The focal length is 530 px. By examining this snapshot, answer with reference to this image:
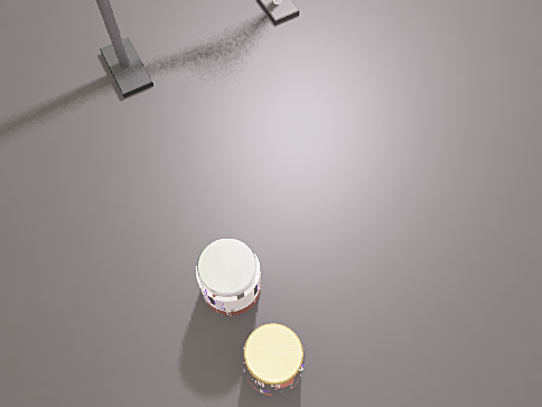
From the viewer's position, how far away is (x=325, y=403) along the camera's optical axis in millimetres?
696

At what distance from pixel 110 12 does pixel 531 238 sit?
72.7cm

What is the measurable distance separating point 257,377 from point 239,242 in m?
0.17

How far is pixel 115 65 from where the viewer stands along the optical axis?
935 millimetres

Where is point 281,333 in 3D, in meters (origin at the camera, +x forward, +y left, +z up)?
(0.642, -0.013, -0.158)

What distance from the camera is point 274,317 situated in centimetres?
74.6

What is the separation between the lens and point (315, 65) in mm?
952

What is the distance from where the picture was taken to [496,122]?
2.939 ft

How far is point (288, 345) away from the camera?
63.6 centimetres

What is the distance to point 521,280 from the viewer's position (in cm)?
77.3

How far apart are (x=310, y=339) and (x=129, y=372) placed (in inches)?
9.96

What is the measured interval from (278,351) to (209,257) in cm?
14.8

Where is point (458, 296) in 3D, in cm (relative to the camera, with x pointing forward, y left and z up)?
(76.2, -26.4, -13.1)

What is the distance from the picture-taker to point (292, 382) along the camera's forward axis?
0.64 m

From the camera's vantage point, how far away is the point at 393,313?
2.462ft

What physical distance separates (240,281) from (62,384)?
28.7cm

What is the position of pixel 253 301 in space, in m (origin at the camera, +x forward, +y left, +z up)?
(0.731, 0.024, -0.135)
